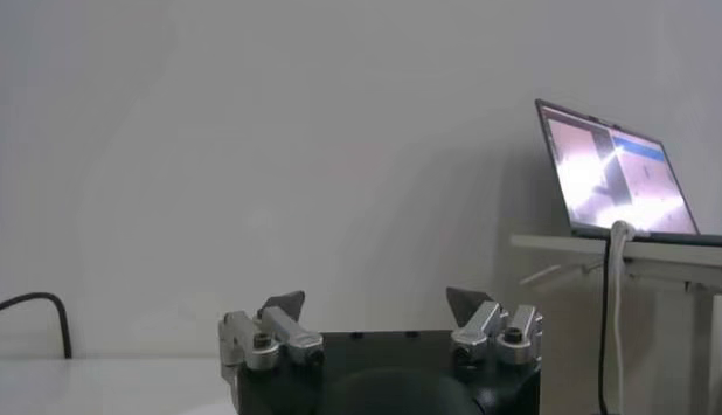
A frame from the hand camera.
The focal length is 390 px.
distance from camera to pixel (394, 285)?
Approximately 67.2 cm.
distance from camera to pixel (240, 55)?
Approximately 57.8 cm.
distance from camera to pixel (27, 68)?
Approximately 48.4 cm.
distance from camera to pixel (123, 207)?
Approximately 52.7 cm.
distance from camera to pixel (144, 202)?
Approximately 53.6 cm.
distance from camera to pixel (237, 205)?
Approximately 58.2 cm.
